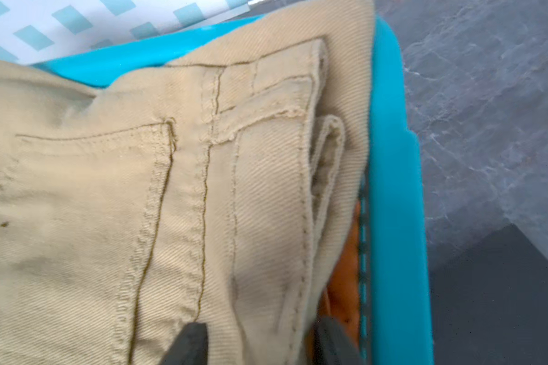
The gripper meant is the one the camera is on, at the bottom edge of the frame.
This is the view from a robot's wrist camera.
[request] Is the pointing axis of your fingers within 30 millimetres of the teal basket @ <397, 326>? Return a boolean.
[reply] False
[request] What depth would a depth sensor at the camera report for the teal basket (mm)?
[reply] 93 millimetres.
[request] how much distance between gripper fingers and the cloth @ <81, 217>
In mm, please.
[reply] 122 millimetres.
